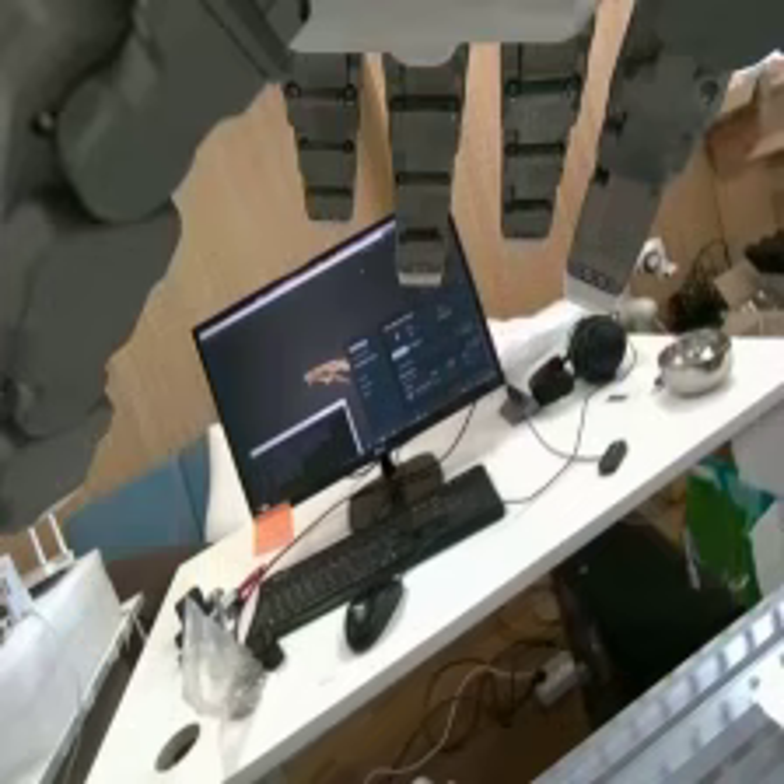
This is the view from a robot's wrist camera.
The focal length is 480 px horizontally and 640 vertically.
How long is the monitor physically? 52.2 cm
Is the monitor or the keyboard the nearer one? The keyboard
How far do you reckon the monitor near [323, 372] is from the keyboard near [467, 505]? 34.4 cm
